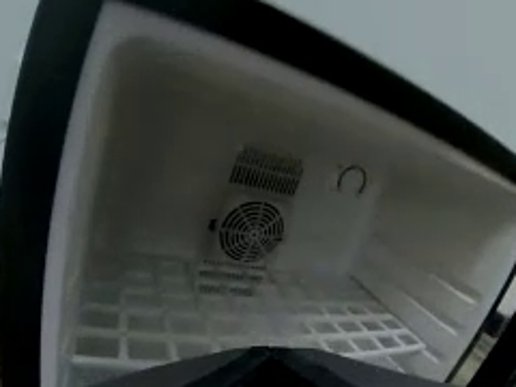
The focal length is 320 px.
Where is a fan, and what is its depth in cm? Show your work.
Pixel: (252, 226)
Opposite edges: (218, 232), (282, 232)
Apparent span = 282 − 218 = 64 px
Real span ≈ 7.9 cm
Depth = focal length × real span ÷ apparent span = 320 × 7.9 ÷ 64 = 39.5 cm
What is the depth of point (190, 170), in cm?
33.3
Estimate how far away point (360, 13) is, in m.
0.510
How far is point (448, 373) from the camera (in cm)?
30.1
